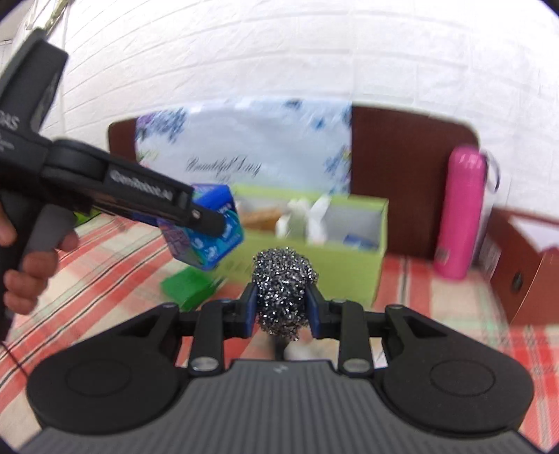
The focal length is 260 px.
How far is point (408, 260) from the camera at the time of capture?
39.5cm

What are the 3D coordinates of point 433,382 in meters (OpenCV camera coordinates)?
(0.035, 0.036, 0.044)

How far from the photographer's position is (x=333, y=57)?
0.35 meters

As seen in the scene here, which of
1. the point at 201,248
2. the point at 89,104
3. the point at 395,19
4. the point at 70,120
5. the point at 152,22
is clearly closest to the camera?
the point at 201,248

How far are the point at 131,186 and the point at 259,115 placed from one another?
0.35 metres

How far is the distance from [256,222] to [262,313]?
0.915 ft

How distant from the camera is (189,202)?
0.13 metres

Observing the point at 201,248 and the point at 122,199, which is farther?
the point at 201,248

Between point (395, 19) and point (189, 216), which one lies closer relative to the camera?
point (189, 216)

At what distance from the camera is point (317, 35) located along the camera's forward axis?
341 millimetres

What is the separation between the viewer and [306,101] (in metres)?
0.38

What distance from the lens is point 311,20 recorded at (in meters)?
0.33

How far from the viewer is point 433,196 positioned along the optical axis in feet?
1.19

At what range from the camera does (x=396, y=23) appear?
0.29 m

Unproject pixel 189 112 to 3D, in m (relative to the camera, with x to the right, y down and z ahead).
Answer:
(-0.181, -0.229, 0.459)

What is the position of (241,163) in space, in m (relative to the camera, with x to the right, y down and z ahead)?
(-0.072, -0.118, 0.464)

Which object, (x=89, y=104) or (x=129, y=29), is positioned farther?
(x=89, y=104)

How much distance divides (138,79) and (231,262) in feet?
1.72

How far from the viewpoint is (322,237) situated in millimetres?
351

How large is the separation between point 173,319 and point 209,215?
9.2 centimetres

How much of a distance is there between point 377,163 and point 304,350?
0.966 feet

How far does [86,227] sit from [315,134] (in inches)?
23.70

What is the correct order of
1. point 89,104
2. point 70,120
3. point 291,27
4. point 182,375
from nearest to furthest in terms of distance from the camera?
point 182,375 → point 291,27 → point 89,104 → point 70,120
